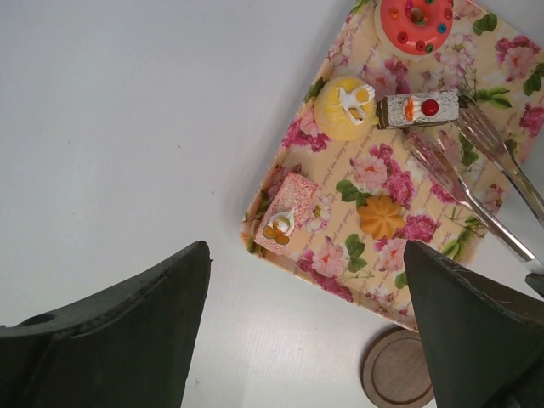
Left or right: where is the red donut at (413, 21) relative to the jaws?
Right
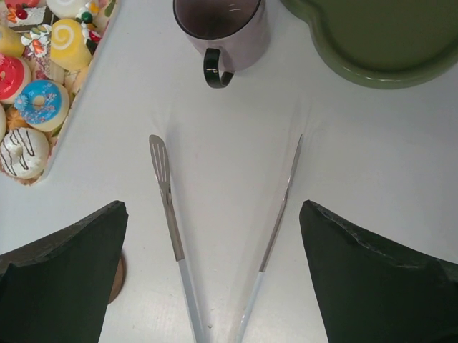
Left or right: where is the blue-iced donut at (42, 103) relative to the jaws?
Left
